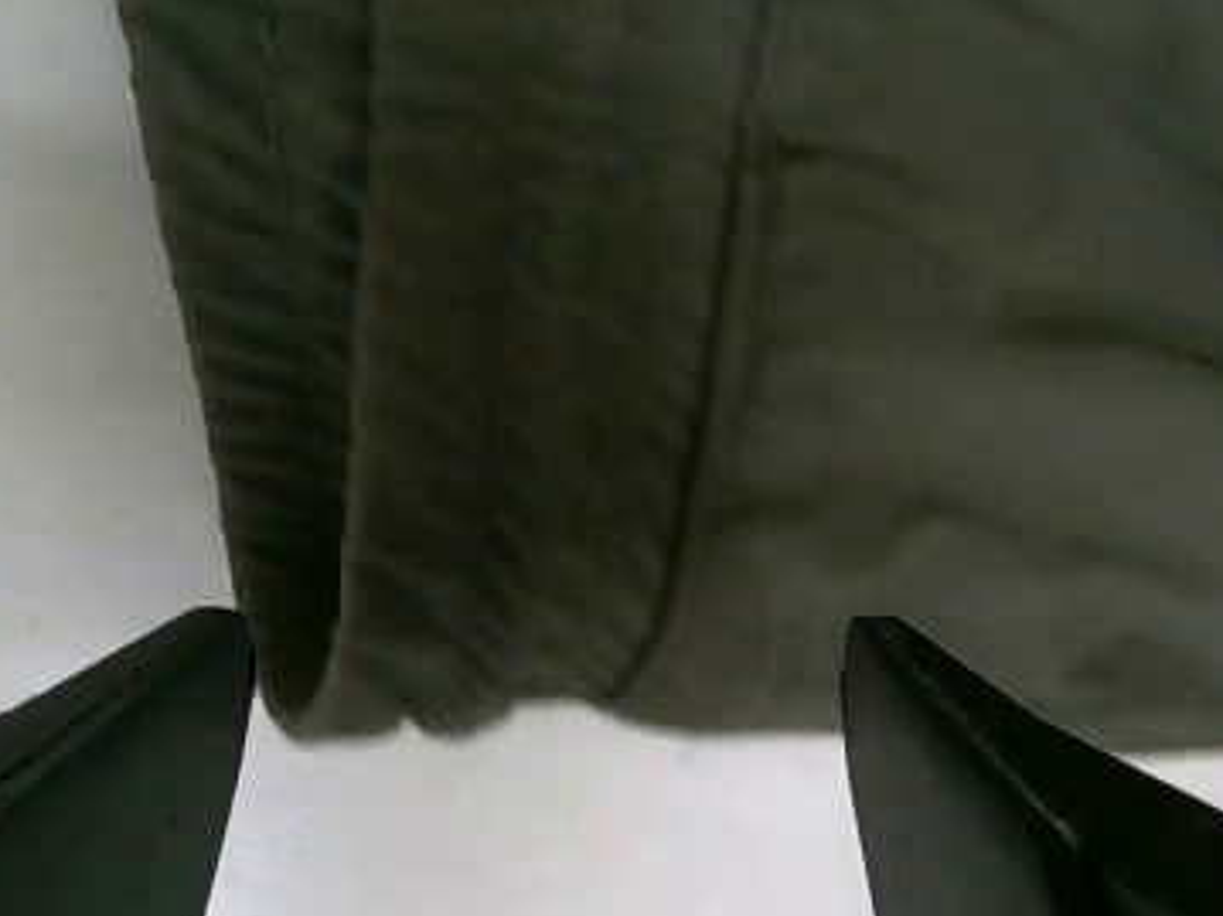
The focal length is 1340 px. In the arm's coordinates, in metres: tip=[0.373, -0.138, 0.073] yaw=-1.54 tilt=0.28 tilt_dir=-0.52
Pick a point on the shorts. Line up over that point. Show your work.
Shorts: at (516, 345)
Where the gripper would land: (496, 379)
Offset right in the image ~ 0.003 m
Offset up in the image ~ 0.005 m
Image right, in the arm's axes = (cos(yaw), sin(yaw)) = (cos(-1.54), sin(-1.54)) = (0.031, -1.000)
Image up, in the arm's axes = (-sin(yaw), cos(yaw)) = (1.000, 0.031)
Move = offset right * image right + offset up * image up = 0.003 * (0.031, -1.000) + 0.005 * (1.000, 0.031) = (0.005, -0.003) m
Goal = tip + move = (0.373, -0.138) + (0.005, -0.003) = (0.378, -0.141) m
Distance to move = sqrt(0.005**2 + (-0.003)**2) = 0.006 m
Lined up before moving (within 0.02 m)? 0.006 < 0.02, so yes
